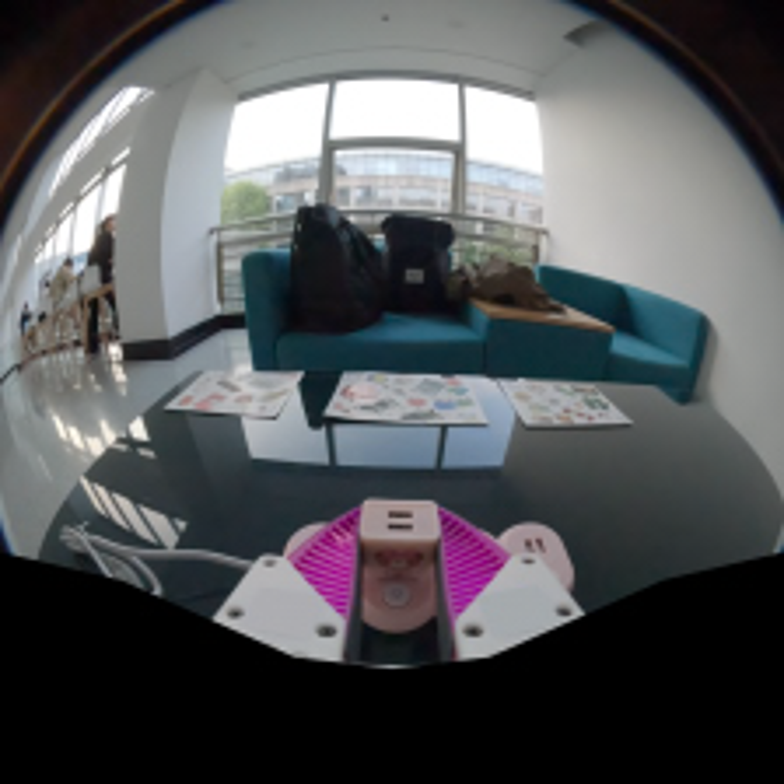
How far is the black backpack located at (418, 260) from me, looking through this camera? 1.142 meters
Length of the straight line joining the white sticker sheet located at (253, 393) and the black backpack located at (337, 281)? 0.487 meters
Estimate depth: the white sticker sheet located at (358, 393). 0.448 meters
